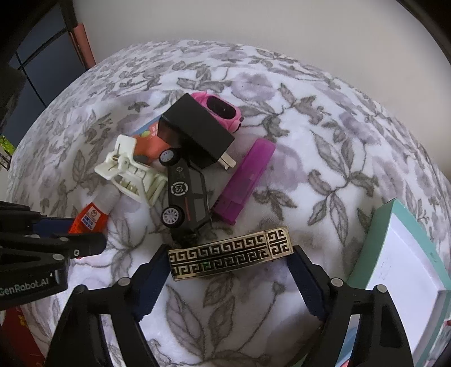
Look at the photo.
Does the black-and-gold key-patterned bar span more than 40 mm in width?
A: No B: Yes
A: No
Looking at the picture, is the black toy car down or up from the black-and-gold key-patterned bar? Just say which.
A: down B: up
B: up
